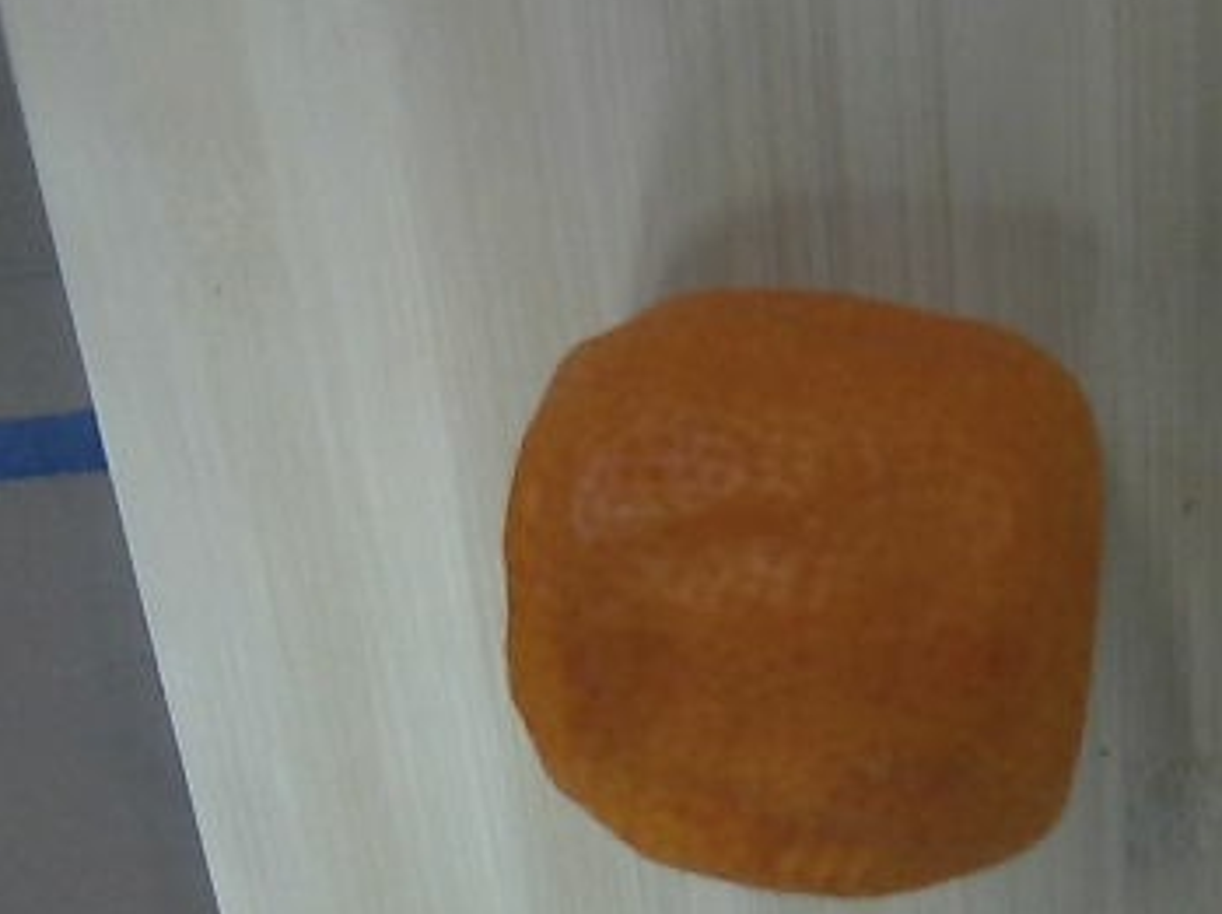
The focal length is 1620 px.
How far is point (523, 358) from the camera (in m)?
0.231
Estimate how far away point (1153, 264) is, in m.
0.215
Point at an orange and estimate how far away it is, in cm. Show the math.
Position in the image: (807, 509)
Opposite edges: (774, 889), (823, 295)
Apparent size = sqrt((823 - 774)^2 + (889 - 295)^2) = 596 px
Actual size: about 6.7 cm
Depth = focal length * actual size / apparent size = 1620 * 6.7 / 596 = 18.2 cm
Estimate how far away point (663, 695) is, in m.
0.171
